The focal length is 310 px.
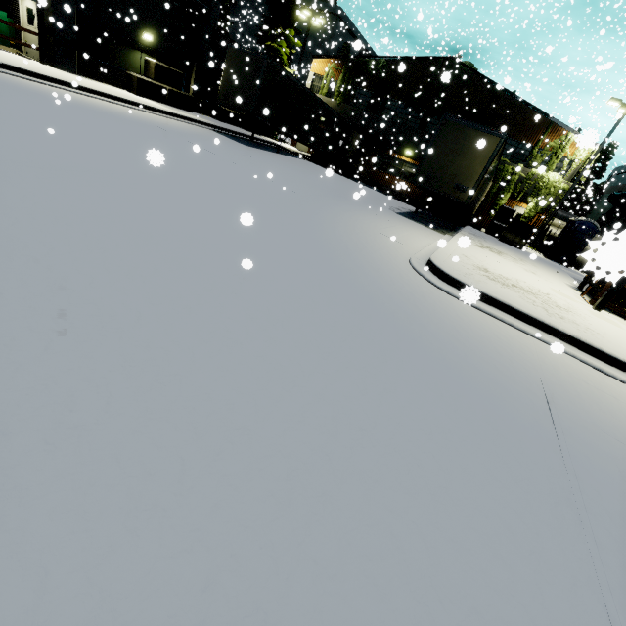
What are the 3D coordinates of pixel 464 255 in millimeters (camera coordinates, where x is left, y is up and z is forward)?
(-4496, 1702, 9312)

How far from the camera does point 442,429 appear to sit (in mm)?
2713

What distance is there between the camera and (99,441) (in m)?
1.67

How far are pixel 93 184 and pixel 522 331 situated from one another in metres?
7.71

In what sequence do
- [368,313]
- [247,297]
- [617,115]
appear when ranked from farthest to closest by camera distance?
1. [617,115]
2. [368,313]
3. [247,297]

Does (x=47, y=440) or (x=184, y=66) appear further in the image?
(x=184, y=66)

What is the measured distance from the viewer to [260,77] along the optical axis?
16047 millimetres

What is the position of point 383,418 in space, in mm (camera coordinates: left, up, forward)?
(-585, -867, 2582)

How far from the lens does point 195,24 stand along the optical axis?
63.5 ft

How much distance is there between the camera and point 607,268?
3.66 ft

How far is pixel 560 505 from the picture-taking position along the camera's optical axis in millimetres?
2443

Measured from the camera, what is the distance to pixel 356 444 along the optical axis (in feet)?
7.39

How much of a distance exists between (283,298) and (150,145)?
25.9 feet

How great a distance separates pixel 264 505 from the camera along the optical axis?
1687 mm

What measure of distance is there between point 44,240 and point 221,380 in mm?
2455

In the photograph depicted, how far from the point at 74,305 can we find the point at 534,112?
3086 centimetres

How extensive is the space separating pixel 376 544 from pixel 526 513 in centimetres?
133

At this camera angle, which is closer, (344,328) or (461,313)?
(344,328)

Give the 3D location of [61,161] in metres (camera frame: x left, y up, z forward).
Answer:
(4.13, 2.48, 5.14)

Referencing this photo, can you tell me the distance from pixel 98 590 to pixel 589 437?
4.47m

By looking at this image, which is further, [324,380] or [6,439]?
[324,380]

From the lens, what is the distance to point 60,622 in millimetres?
1113

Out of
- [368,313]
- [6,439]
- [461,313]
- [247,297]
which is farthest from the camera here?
[461,313]
